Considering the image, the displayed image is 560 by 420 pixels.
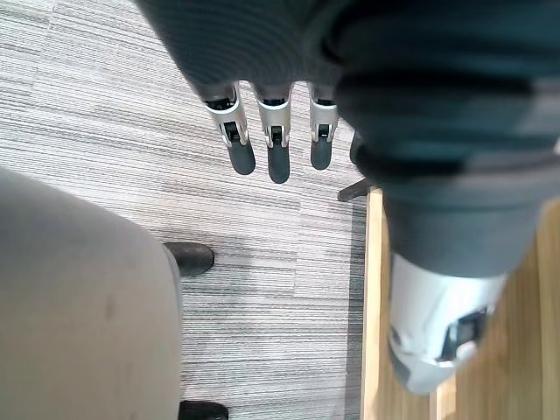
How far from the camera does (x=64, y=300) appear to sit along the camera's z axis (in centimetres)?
9.9

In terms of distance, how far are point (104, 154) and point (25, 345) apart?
0.514m

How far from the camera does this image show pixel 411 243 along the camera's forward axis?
0.061 meters

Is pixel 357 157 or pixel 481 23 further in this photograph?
pixel 357 157

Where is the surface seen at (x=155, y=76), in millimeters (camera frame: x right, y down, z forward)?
(-272, -291, 540)

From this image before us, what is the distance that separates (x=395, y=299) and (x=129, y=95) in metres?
0.623

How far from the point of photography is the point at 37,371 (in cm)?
8.5

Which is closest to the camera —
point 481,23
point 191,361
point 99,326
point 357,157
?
point 481,23

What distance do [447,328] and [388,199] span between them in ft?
0.117

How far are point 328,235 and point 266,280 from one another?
0.599ft

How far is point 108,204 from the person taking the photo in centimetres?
49.0

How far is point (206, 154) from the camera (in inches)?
21.98

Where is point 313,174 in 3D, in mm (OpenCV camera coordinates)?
(62, -107, 638)

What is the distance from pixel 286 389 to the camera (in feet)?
1.829

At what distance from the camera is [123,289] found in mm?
125

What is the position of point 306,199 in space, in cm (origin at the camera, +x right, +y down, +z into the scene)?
(4.4, -4.7, 62.5)

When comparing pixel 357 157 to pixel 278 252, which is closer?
pixel 357 157

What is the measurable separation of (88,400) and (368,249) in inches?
20.02

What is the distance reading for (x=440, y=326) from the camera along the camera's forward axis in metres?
0.066

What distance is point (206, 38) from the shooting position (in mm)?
62

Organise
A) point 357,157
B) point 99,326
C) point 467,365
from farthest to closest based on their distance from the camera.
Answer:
point 467,365
point 99,326
point 357,157

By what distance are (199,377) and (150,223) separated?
0.310 meters

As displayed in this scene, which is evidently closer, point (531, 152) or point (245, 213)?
point (531, 152)
